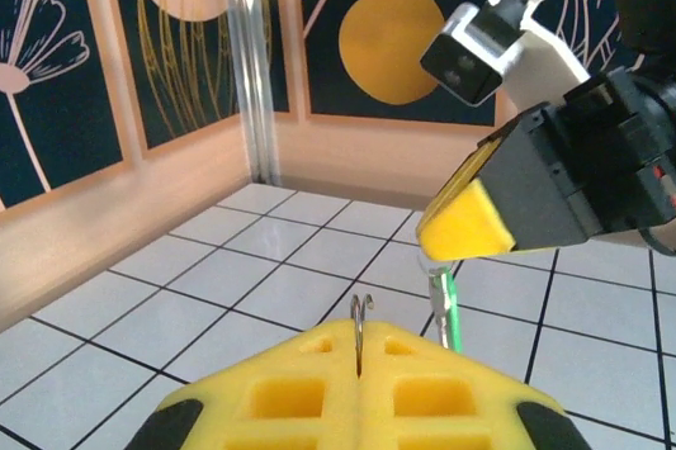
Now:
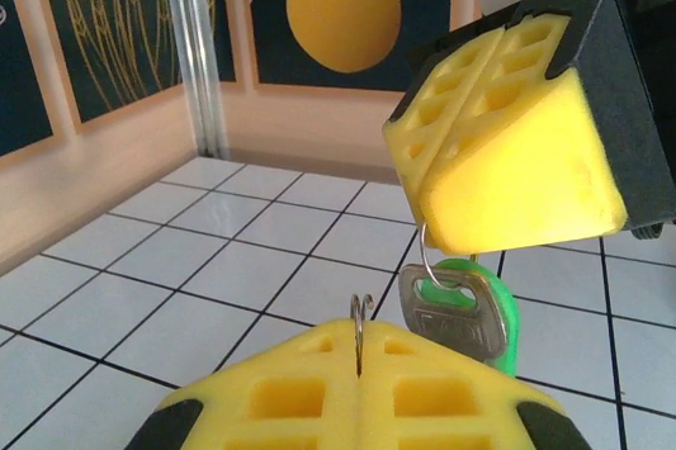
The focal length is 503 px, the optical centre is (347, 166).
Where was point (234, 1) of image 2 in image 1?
[289, 37]
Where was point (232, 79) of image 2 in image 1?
[286, 109]
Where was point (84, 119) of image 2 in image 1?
[150, 146]
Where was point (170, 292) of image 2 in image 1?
[224, 310]
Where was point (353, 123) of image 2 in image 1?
[401, 153]
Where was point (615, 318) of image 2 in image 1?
[666, 356]
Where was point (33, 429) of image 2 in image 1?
[100, 430]
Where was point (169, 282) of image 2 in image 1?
[223, 300]
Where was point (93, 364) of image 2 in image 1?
[153, 374]
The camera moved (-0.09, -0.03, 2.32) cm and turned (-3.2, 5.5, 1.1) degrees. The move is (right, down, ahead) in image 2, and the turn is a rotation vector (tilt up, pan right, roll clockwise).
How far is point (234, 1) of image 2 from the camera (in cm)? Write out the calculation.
Match in image 1: (289, 37)
Lens distortion: small
With the camera's turn undone = (289, 37) rotated by (3.2, -5.5, -1.1) degrees = (235, 6)
Disparity in y = 6 - 1 = 5 px, too small to triangulate
Estimated depth ~ 77.9 cm
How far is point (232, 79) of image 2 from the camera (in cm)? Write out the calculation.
Match in image 1: (286, 109)
Lens distortion: small
With the camera's turn undone = (286, 109) rotated by (3.2, -5.5, -1.1) degrees = (234, 81)
Disparity in x = 234 - 232 = 2 px, too small to triangulate
Estimated depth ~ 83.6 cm
